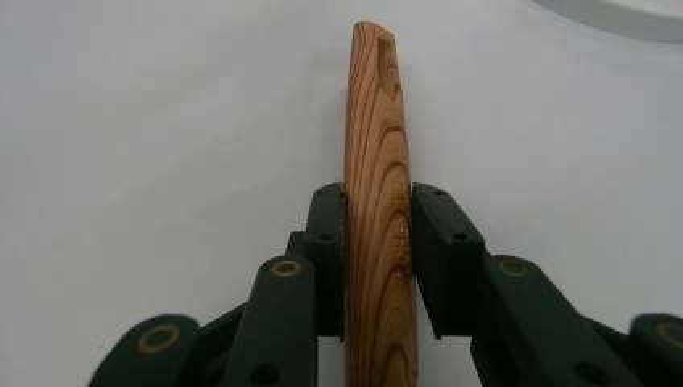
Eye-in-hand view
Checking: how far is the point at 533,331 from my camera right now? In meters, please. 0.054 m
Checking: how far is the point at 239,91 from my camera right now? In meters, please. 0.138 m
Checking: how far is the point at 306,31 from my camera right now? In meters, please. 0.143 m
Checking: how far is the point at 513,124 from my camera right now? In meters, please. 0.131 m
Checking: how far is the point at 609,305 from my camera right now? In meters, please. 0.115 m
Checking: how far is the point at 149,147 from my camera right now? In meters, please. 0.134 m
